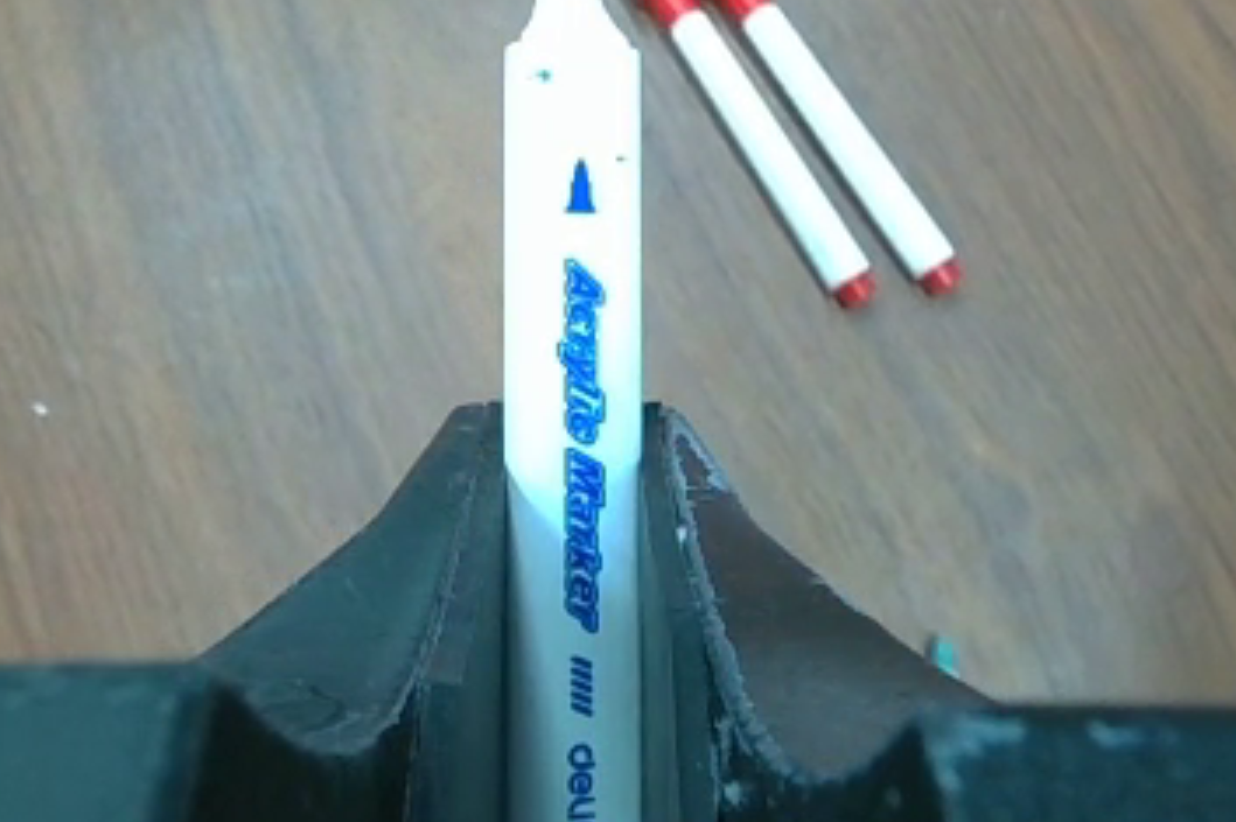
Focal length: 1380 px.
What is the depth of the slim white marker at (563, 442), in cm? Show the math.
True size ≈ 1.2 cm
Endpoints: (505, 442), (639, 442)
Apparent size = 639 − 505 = 134 px
Depth = focal length × true size ÷ apparent size = 1380 × 1.2 ÷ 134 = 12.4 cm
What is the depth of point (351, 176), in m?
0.307
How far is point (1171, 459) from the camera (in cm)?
27.7
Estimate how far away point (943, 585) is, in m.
0.276
